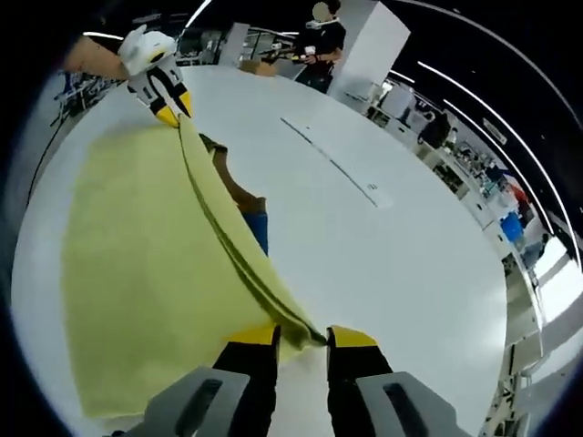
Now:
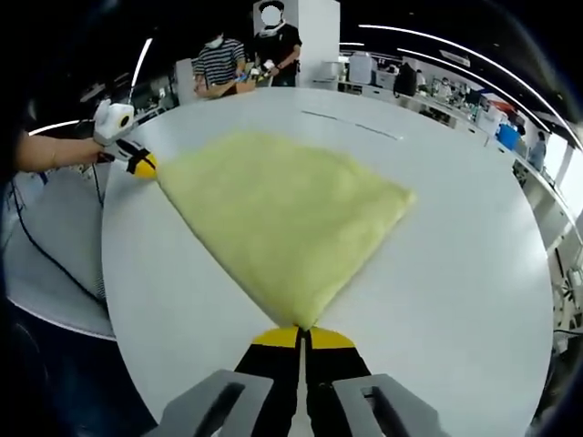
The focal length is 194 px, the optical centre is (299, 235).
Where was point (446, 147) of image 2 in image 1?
[443, 239]
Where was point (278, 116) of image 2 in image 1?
[244, 116]
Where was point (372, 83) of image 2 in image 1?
[401, 119]
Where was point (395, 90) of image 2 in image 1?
[421, 136]
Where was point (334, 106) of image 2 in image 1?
[330, 126]
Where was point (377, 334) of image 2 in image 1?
out of view
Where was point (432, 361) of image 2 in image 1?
out of view
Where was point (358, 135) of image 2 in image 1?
[316, 182]
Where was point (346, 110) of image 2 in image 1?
[340, 136]
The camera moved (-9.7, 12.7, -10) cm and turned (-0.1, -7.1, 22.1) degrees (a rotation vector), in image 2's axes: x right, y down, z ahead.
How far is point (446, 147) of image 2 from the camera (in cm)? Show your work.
Same point in image 1: (443, 239)
Lens distortion: too large to triangulate
Depth ≈ 35.6 cm
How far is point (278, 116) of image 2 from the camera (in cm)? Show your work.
Same point in image 1: (244, 116)
Lens distortion: too large to triangulate
Depth ≈ 44.2 cm
